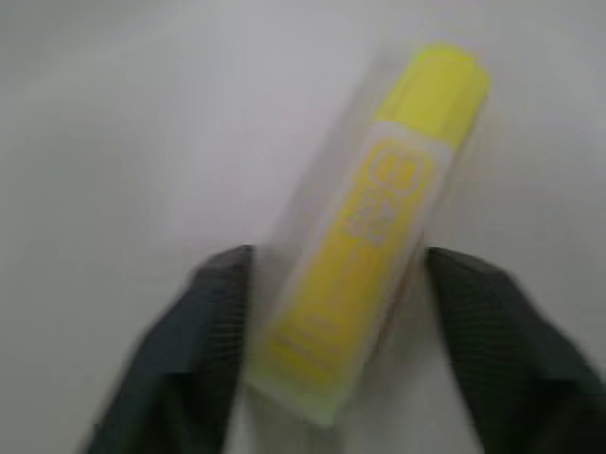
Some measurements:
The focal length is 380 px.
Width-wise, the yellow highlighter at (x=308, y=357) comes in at 0.023 m.
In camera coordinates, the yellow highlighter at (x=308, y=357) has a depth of 0.081 m.
